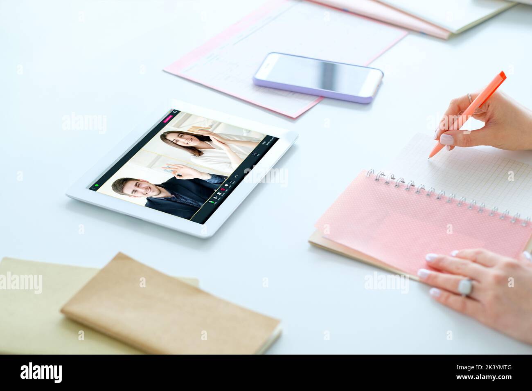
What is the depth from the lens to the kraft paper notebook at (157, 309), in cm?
66.4
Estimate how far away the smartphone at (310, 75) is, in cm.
113.8
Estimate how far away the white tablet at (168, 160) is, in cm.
89.3
